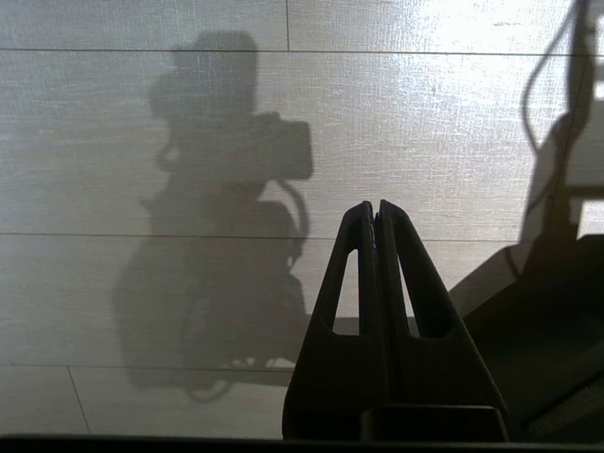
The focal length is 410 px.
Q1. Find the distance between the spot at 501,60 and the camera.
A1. 36.9 cm.

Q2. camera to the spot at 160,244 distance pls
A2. 48.3 cm.

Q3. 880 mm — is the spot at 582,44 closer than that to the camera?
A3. Yes.

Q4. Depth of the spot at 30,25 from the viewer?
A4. 40.5 cm.

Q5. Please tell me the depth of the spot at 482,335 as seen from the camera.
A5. 48.6 cm.

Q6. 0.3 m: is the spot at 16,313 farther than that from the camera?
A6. Yes.

